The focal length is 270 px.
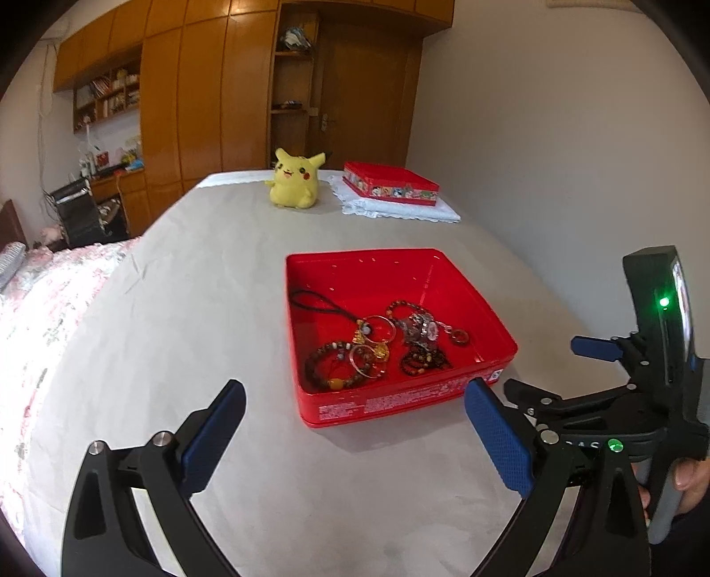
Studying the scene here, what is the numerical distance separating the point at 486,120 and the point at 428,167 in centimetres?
86.7

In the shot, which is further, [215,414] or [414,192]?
[414,192]

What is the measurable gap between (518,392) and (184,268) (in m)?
0.521

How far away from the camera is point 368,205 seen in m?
0.676

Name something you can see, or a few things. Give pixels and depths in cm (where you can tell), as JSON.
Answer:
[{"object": "closed red decorated box", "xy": [390, 186], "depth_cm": 71.0}, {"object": "floral bedspread", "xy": [40, 310]}, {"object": "yellow plush toy", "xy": [293, 184], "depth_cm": 61.7}, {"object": "open red tin", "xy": [337, 270], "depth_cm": 41.0}]

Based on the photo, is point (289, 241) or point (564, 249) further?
point (564, 249)

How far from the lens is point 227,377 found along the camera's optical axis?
0.281 m

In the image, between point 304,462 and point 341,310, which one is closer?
point 304,462

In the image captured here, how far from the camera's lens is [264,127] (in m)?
1.635

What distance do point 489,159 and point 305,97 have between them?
59.37 inches

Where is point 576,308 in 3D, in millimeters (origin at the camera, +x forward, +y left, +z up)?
(872, -938, -28)

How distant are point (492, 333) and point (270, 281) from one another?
0.341 metres

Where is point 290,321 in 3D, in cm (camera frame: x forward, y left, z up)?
(27.4, 6.6, -2.0)

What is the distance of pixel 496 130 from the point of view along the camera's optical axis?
3.909ft

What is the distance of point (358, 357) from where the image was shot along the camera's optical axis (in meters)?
0.323

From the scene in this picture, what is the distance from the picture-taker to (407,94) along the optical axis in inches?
81.67

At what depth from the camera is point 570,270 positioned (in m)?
0.888

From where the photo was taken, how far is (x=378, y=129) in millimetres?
2310
